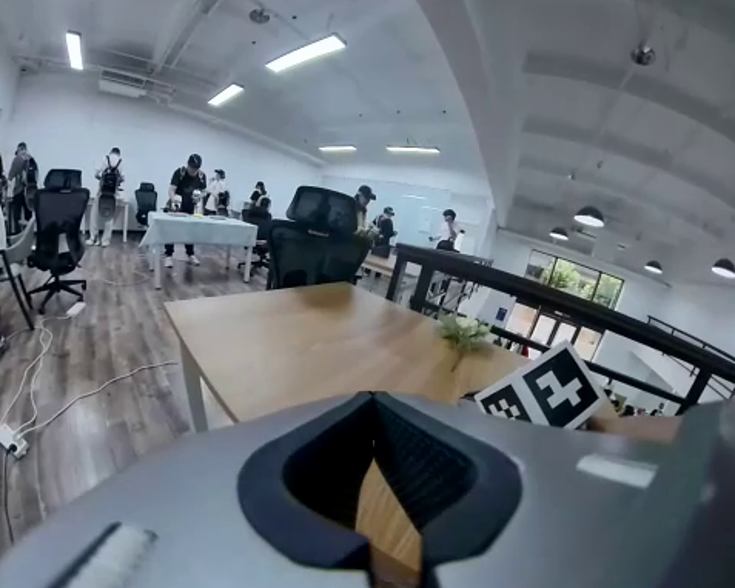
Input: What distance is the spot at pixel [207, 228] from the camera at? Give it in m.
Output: 2.381 m
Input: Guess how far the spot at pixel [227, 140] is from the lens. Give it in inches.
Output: 168.4 in
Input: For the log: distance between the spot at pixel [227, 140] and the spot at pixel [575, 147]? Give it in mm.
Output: 7302 mm
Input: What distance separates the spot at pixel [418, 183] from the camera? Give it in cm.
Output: 532.9 cm
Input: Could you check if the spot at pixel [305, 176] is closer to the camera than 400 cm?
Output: no
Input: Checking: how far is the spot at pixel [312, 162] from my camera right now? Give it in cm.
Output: 579.2 cm
